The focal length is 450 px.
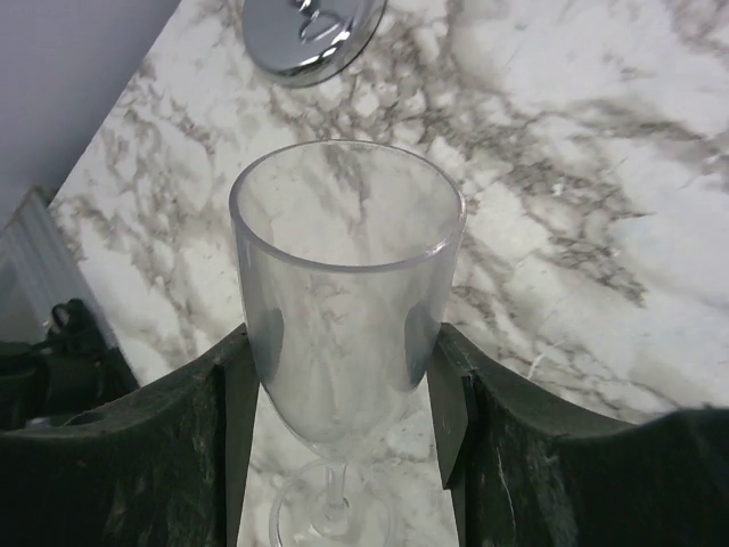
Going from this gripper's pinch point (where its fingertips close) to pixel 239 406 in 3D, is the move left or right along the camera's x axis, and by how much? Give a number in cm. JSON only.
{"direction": "left", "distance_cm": 2.5}

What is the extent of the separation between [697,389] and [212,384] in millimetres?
277

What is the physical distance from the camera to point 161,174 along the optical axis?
480mm

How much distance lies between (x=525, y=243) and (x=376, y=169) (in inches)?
8.28

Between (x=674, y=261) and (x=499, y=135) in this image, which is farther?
(x=499, y=135)

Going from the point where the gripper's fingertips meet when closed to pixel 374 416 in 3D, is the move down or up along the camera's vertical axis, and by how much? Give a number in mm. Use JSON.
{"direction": "down", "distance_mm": 19}

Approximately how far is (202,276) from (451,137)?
0.266 meters

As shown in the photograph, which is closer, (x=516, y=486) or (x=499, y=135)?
(x=516, y=486)

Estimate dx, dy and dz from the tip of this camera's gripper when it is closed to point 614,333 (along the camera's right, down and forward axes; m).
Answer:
(0.160, 0.017, 0.127)

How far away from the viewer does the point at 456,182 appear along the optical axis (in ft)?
1.090

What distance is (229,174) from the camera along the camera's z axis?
0.434 meters

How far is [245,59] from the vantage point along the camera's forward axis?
443 millimetres

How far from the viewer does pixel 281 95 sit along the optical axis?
41.6 centimetres

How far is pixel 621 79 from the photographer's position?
0.290 meters

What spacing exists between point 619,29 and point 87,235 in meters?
0.563

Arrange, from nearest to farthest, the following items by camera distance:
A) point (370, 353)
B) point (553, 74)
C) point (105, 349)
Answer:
point (370, 353) → point (553, 74) → point (105, 349)

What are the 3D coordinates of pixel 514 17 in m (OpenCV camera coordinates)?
(0.109, -0.190, 0.327)

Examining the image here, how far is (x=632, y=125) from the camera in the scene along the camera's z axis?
0.284m

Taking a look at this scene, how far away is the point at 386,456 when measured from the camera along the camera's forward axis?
33.2 cm

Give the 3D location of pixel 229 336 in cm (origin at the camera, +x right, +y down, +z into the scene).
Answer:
(-3.9, 1.7, 12.7)

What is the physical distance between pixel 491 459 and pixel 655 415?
24.3cm

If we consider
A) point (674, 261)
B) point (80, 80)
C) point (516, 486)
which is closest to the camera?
point (516, 486)

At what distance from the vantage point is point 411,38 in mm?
362

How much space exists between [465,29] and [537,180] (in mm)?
136

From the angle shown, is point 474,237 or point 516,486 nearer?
point 516,486

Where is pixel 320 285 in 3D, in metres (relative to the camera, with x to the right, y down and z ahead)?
(-0.009, 0.002, 0.087)

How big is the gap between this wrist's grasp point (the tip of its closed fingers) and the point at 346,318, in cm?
5.8
